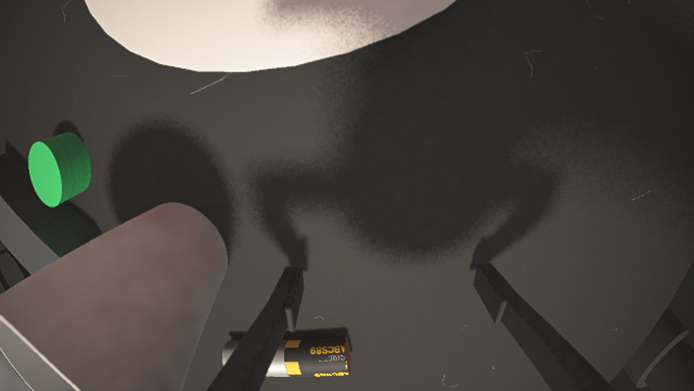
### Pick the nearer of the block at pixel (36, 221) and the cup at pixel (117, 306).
The cup

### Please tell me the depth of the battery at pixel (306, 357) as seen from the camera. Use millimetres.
138 millimeters

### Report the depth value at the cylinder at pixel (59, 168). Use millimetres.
99 millimeters

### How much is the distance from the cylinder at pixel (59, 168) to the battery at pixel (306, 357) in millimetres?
158 millimeters

